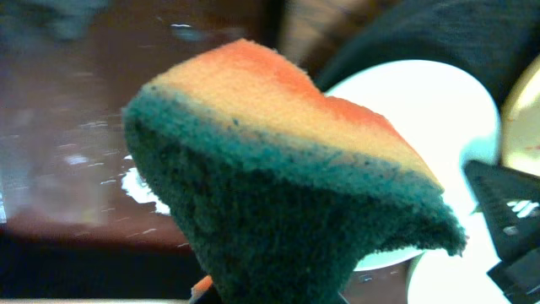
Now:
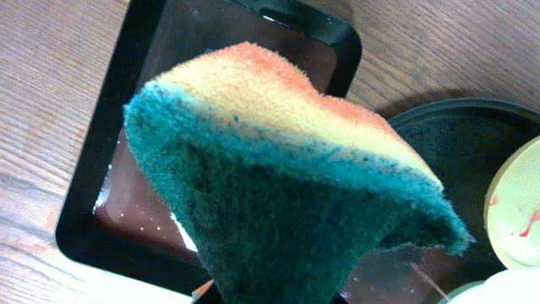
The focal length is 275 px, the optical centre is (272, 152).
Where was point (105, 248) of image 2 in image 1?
[32, 267]
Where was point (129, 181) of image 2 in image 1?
[27, 184]
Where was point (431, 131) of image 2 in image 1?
[429, 34]
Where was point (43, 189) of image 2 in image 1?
out of view
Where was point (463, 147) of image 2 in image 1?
[473, 49]
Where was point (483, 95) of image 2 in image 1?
out of view
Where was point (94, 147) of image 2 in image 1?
out of view
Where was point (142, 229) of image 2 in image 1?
[73, 233]
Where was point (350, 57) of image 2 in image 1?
out of view
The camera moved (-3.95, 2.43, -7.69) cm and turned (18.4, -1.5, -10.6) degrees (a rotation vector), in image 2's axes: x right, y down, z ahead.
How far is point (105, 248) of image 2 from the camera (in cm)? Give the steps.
In image 1: (32, 267)
Lens distortion: small
With the camera's turn undone = (32, 267) rotated by (-18.4, 1.5, 10.6) degrees = (-26, 327)
Parallax in x = -26 − 105 = -131 px
Pixels from centre = -26 − 272 = -298 px
Depth = (focal length × move right − pixels from centre × move ahead) / parallax = (275 × (-3.95) − (-298) × (-7.69)) / (-131) = (-1086.25 − 2291.62) / (-131) = -3377.87 / (-131) = 25.8 cm
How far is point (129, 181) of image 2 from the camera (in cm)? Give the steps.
In image 1: (27, 184)
Lens distortion: small
With the camera's turn undone = (27, 184) rotated by (-18.4, 1.5, 10.6) degrees = (14, 228)
Parallax in x = 14 − 129 = -115 px
Pixels from centre = 14 − 272 = -258 px
Depth = (focal length × move right − pixels from centre × move ahead) / parallax = (275 × (-3.95) − (-258) × (-7.69)) / (-115) = (-1086.25 − 1984.02) / (-115) = -3070.27 / (-115) = 26.7 cm
